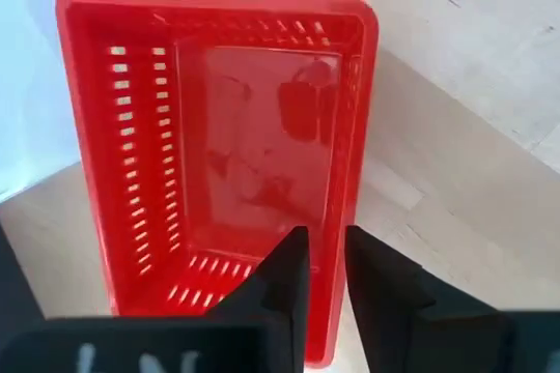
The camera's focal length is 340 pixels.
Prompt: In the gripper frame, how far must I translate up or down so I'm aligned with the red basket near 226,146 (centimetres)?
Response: up 1.0

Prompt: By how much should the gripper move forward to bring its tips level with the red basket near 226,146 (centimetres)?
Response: 9.0

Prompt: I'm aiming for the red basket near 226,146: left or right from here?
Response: left

